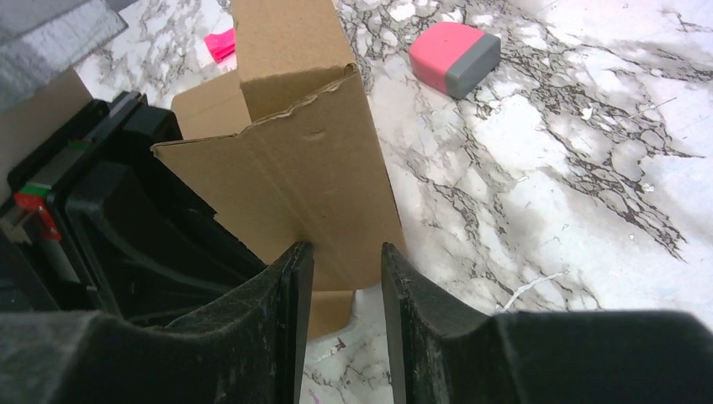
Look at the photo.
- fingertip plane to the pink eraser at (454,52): 15cm.
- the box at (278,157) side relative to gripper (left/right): Left.
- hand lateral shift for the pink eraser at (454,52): Right: 7cm.
